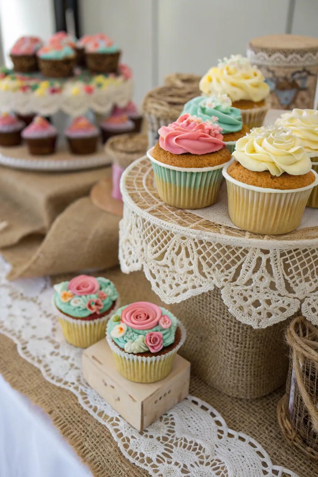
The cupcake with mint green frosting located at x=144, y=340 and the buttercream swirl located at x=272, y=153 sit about 0.200 metres from each other.
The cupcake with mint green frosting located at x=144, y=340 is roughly 0.068 metres across.
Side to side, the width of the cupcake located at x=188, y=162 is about 0.067 metres.
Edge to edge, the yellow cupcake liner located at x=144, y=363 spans 0.067 metres.
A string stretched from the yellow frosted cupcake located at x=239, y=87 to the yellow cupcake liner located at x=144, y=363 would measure 0.279 metres.
